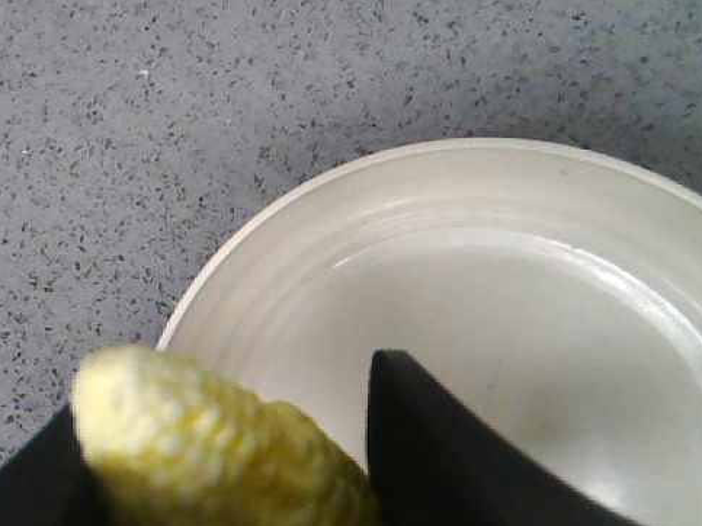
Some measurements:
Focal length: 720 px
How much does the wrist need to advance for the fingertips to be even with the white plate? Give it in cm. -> 8.7 cm.
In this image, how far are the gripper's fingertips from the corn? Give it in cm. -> 3.0 cm.
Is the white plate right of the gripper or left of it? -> Right.
